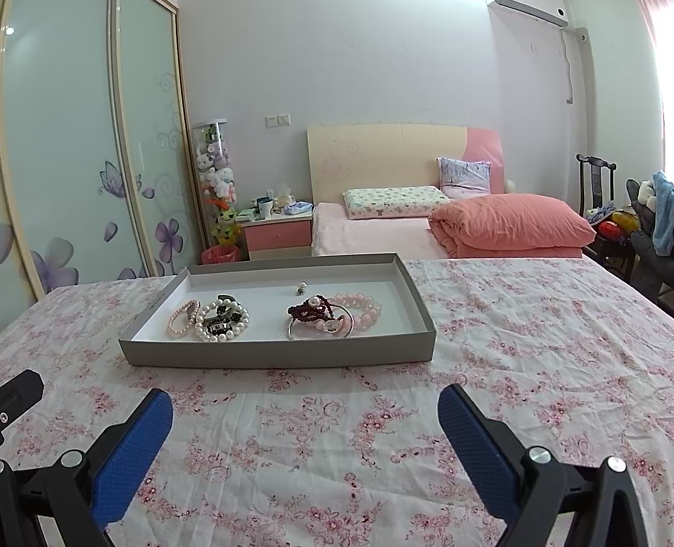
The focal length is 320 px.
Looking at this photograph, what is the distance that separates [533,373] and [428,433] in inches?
5.21

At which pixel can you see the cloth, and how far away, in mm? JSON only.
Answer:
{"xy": [307, 479], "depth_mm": 181}

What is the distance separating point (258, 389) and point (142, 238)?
1.58 meters

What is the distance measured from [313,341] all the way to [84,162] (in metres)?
1.42

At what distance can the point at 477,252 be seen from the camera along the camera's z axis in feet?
3.90

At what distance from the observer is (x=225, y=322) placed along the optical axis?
0.36 metres

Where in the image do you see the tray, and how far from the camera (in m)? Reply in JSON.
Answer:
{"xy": [276, 358], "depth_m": 0.283}

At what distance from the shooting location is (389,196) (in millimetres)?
1966

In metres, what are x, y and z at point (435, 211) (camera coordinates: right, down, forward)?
(0.493, -0.314, 1.535)

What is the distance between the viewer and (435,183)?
221.8 cm

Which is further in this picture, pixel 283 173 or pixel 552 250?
pixel 283 173

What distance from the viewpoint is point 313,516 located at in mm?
155

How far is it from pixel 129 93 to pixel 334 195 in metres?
1.52

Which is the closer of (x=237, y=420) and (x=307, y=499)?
(x=307, y=499)

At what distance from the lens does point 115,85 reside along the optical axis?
1130 millimetres

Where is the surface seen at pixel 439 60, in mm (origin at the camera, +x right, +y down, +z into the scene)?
(809, -1612, 1937)

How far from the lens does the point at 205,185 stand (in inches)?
80.51

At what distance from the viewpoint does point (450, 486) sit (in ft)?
0.55

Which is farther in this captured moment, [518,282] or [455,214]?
[455,214]
